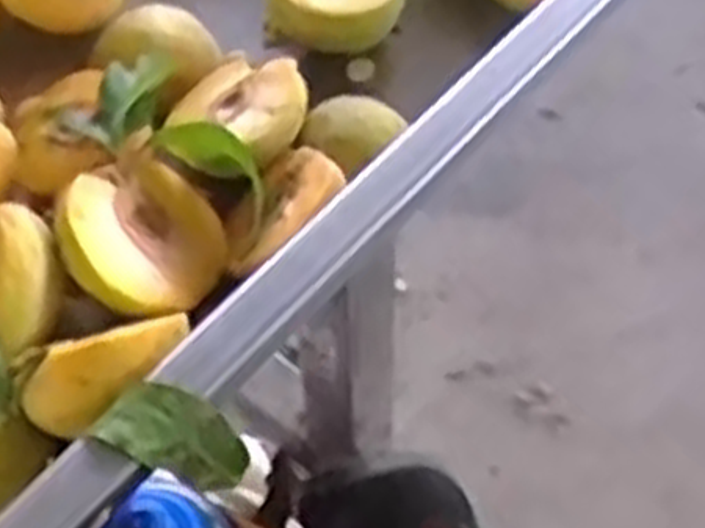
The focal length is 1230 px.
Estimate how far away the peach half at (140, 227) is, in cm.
47.8
